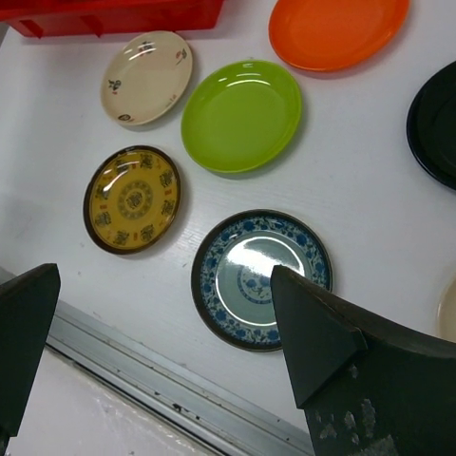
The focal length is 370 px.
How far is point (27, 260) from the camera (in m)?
0.57
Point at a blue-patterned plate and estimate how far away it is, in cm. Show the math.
Position in the image: (237, 256)
Endpoints: (210, 328), (303, 224)
Apparent size = √((303 − 210)² + (328 − 224)²) = 140 px
Actual size ≈ 14.8 cm
Depth = focal length × actual size ÷ apparent size = 370 × 14.8 ÷ 140 = 39.1 cm
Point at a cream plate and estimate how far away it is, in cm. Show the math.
Position in the image: (146, 78)
Endpoints: (109, 115), (183, 41)
Apparent size = √((183 − 109)² + (115 − 41)²) = 105 px
Actual size ≈ 14.9 cm
Depth = focal length × actual size ÷ apparent size = 370 × 14.9 ÷ 105 = 52.5 cm
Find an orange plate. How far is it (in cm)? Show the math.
Position in the image: (319, 35)
Endpoints: (269, 35), (393, 35)
Apparent size = 393 − 269 = 124 px
Actual size ≈ 13.7 cm
Depth = focal length × actual size ÷ apparent size = 370 × 13.7 ÷ 124 = 40.9 cm
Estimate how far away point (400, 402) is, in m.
0.06
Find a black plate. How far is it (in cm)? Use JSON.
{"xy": [440, 116], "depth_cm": 36.0}
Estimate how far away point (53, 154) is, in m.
0.60
